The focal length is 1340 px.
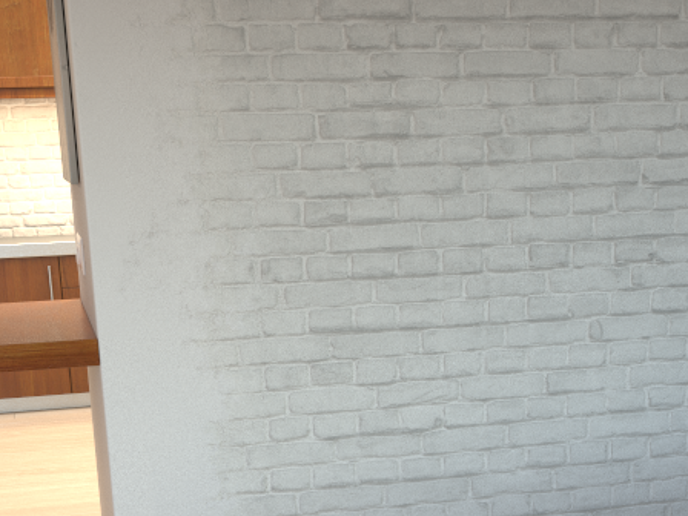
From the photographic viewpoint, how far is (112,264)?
3.62 m

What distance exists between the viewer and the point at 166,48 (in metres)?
3.61

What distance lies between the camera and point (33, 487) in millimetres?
5744

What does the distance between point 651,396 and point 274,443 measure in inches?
45.6

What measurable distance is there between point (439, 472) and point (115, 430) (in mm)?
940

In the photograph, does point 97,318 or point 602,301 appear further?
point 602,301

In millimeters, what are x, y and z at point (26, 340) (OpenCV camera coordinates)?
(-846, 222, 3636)

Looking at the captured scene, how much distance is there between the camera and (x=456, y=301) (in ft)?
12.6

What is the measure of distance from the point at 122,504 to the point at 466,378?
104 centimetres

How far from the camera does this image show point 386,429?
3.82 metres

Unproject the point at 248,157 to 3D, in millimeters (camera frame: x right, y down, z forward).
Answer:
(-252, -255, 3678)

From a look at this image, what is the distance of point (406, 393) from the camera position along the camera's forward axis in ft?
12.6

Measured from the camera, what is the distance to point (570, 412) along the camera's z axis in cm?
394

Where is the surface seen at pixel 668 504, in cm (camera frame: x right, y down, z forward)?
(100, 75, 405)

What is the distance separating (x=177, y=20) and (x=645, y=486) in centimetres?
190

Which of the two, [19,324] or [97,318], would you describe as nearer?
[97,318]

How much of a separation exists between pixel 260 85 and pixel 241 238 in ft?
1.30

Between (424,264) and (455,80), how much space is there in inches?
19.6

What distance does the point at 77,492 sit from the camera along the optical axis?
5.64 m

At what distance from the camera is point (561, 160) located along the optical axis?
12.7 ft
